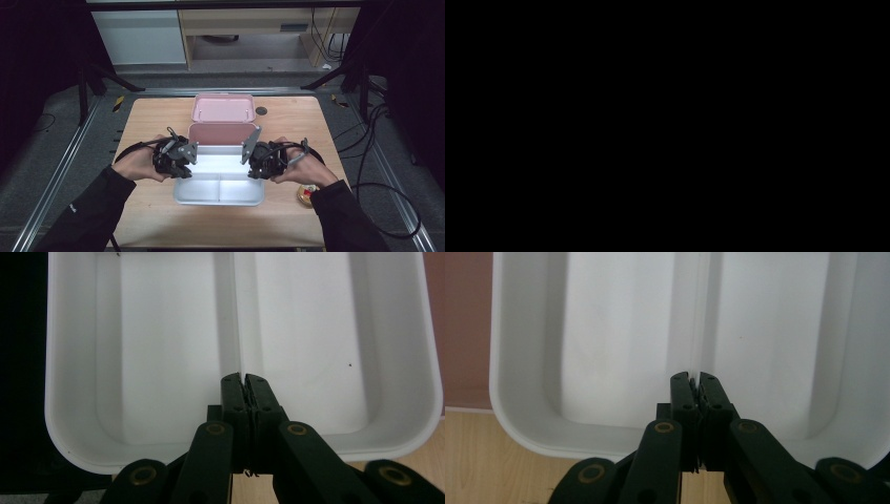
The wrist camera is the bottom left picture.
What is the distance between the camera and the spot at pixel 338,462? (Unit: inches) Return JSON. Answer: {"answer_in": 2.3}
